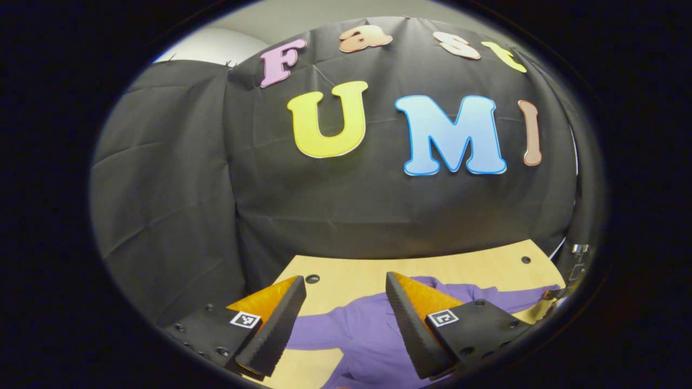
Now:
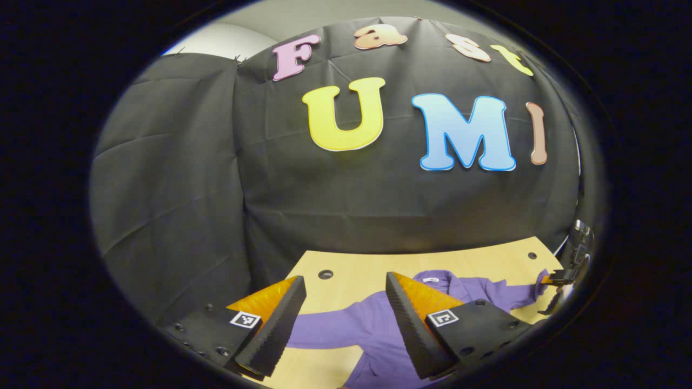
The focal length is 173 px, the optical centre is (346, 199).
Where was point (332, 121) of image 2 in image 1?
[315, 128]
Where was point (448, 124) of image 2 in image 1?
[433, 127]
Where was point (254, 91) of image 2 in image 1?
[243, 98]
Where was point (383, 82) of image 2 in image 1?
[365, 86]
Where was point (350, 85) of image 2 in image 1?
[333, 90]
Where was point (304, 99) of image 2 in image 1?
[288, 106]
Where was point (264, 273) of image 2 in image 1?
[258, 276]
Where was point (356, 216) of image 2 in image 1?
[341, 222]
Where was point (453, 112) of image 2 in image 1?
[438, 114]
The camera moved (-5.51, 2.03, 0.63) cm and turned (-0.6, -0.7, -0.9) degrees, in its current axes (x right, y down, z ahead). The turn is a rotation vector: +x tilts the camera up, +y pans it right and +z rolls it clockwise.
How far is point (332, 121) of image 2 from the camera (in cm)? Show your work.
In image 1: (315, 128)
Lens distortion: too large to triangulate
Depth ≈ 66.3 cm
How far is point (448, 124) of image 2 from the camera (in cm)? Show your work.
In image 1: (433, 127)
Lens distortion: too large to triangulate
Depth ≈ 52.3 cm
